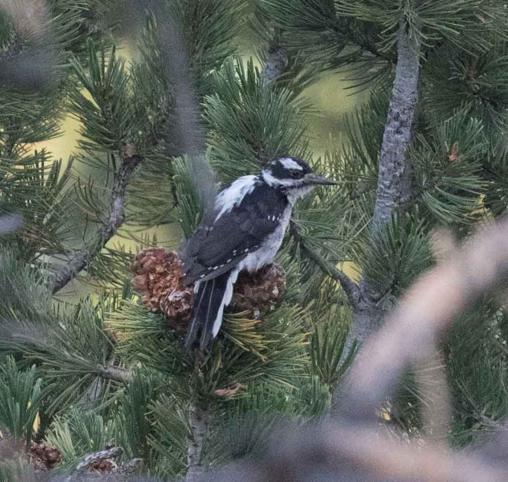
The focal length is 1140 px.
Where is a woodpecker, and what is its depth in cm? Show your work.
Position in the image: (241, 238)
Opposite edges: (184, 348), (293, 158)
Span in the image = sqrt((293 - 184)^2 + (348 - 158)^2) = 219 px
Physical span: about 20.1 cm
Depth = focal length * physical span / span in the image = 1140 * 20.1 / 219 = 104.6 cm
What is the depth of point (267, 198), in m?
1.121
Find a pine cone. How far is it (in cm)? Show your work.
Position in the image: (163, 285)
Opposite edges: (143, 249), (185, 328)
Span in the image = sqrt((185 - 143)^2 + (328 - 249)^2) = 89 px
Physical span: about 6.7 cm
Depth = focal length * physical span / span in the image = 1140 * 6.7 / 89 = 85.8 cm
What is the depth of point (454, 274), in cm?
57.7
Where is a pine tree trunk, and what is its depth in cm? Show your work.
Position in the image: (390, 181)
Opposite edges: (335, 407), (402, 24)
Span in the image = sqrt((402 - 335)^2 + (407 - 24)^2) = 389 px
Physical span: about 34.4 cm
Depth = focal length * physical span / span in the image = 1140 * 34.4 / 389 = 100.8 cm
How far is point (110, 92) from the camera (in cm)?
105.3
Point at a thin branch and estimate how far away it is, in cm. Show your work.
Position in the image: (104, 229)
Opposite edges: (54, 293), (140, 158)
Span in the image = sqrt((140 - 54)^2 + (293 - 158)^2) = 160 px
Physical span: about 15.7 cm
Depth = focal length * physical span / span in the image = 1140 * 15.7 / 160 = 111.9 cm
